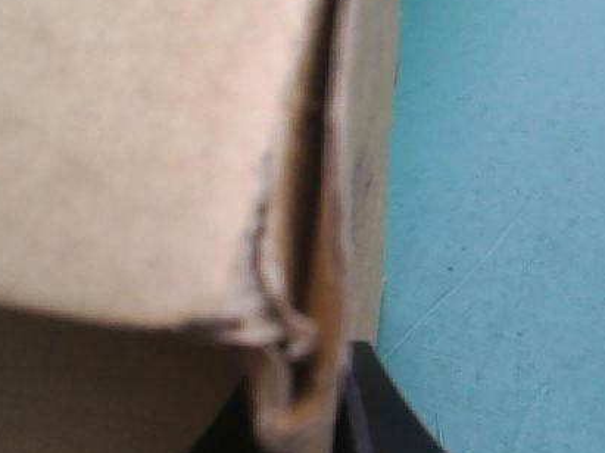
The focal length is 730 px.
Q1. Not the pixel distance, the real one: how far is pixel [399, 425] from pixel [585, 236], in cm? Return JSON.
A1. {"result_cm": 19.0}

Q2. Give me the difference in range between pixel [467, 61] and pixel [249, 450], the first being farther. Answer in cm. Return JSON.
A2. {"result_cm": 21.3}

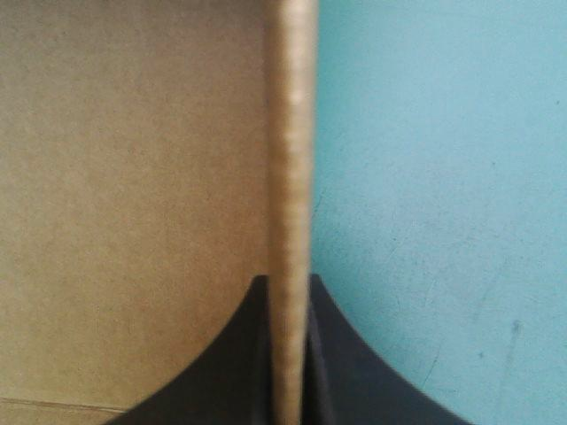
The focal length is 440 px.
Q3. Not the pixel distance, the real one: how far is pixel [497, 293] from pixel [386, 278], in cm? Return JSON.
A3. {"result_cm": 9.2}

